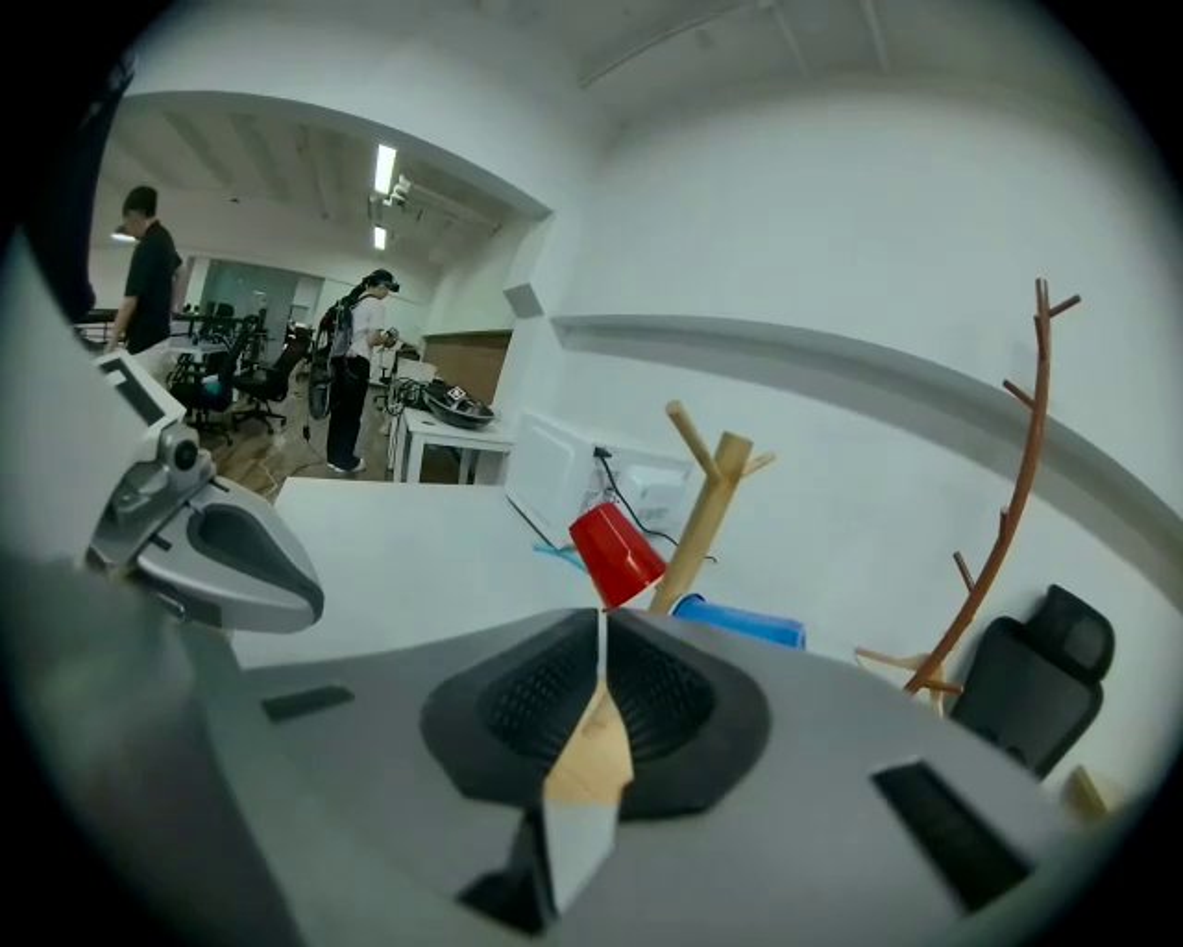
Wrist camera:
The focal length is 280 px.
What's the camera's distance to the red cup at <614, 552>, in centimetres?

21.4 cm

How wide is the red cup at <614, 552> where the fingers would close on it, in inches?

2.0 in

